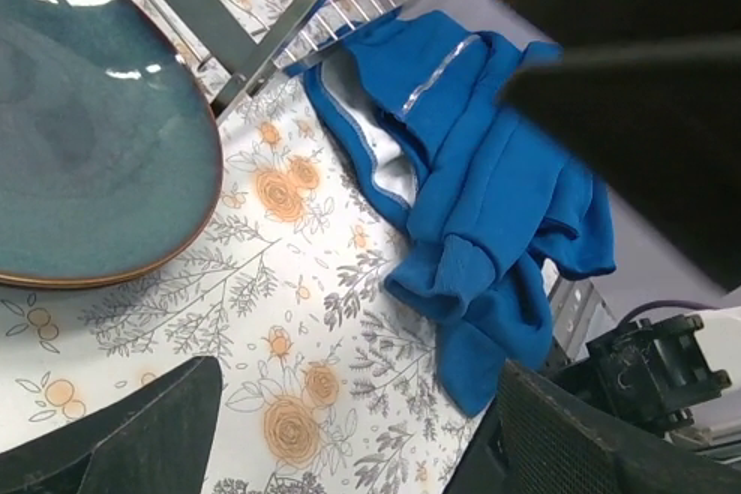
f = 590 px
Input: How deep is the teal plate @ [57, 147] relative to the fingertips, in the gripper's pointing direction (centimeters)? No need to be exact.
Output: about 16cm
Input: How deep is the blue garment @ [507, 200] relative to the fingertips, in the gripper's pointing direction (centimeters)? No need to be exact.
Output: about 30cm
Input: Is the blue garment on the gripper's right or left side?
Output: right
Input: lateral offset of the teal plate from the end effector's fingertips. Use centimeters. No need to be exact.
Output: left 15cm
